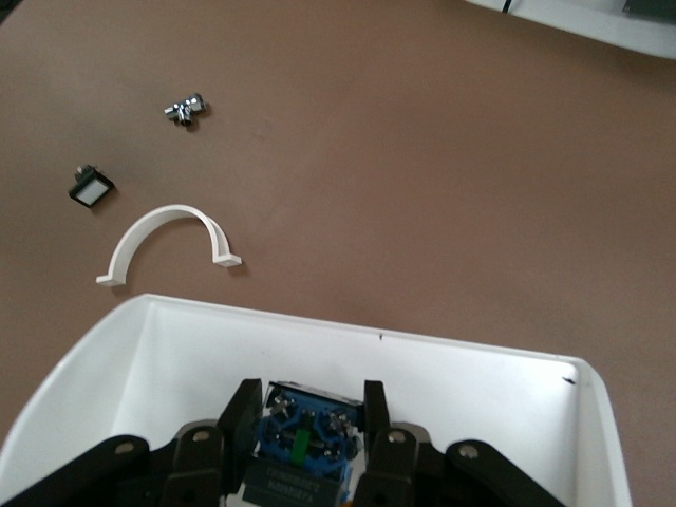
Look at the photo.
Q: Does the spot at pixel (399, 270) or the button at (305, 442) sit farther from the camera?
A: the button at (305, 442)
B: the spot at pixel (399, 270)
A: B
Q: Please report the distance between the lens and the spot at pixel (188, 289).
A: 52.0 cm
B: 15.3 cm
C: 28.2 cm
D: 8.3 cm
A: A
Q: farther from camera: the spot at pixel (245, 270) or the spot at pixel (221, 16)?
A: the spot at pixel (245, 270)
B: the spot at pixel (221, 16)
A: B
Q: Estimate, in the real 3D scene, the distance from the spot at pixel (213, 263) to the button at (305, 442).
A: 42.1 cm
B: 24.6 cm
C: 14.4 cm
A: A
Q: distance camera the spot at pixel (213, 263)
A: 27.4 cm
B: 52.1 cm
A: B
